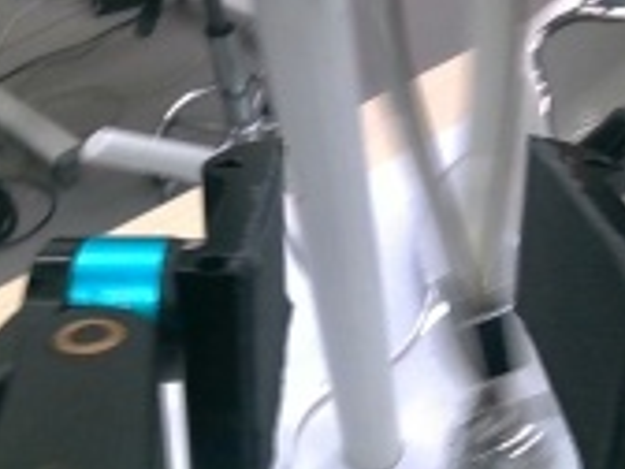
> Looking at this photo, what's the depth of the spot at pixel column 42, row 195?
Around 154.3 centimeters.
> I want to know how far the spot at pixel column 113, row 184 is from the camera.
Around 154.5 centimeters.
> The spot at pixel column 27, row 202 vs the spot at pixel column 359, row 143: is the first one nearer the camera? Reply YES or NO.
NO.
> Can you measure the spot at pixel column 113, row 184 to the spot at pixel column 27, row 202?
Around 16.1 centimeters.
